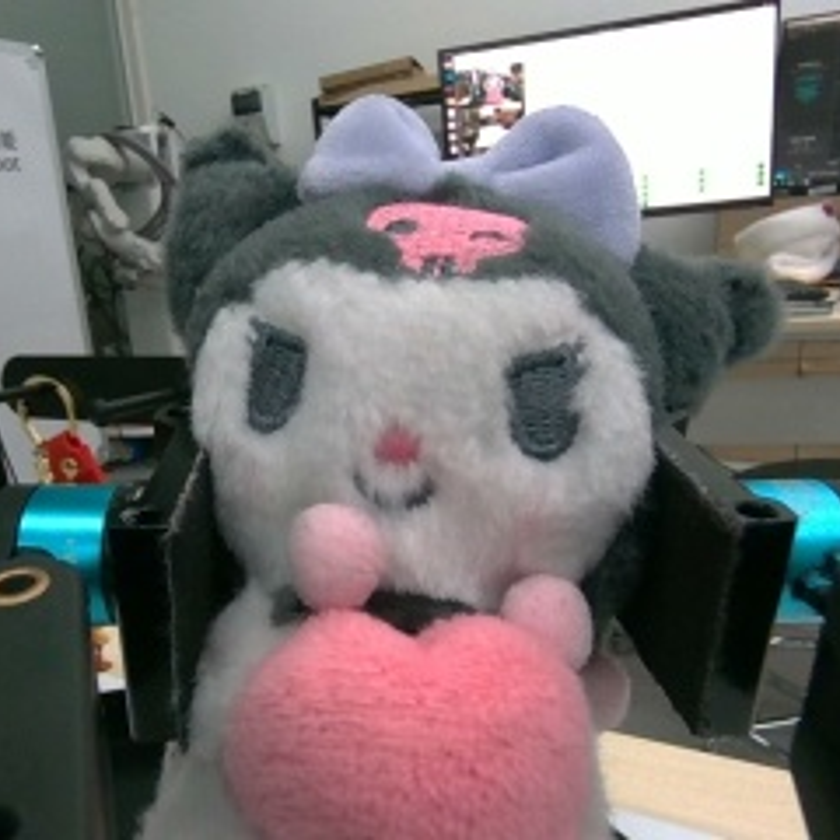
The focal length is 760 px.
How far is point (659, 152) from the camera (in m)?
1.448
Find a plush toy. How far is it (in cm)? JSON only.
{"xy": [449, 341], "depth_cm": 6.5}
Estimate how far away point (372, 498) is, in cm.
6.3
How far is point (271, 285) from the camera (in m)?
0.072
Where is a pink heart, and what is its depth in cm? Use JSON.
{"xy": [411, 736], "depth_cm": 5.1}
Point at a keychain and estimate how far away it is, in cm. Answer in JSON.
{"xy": [68, 463], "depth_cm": 28.6}
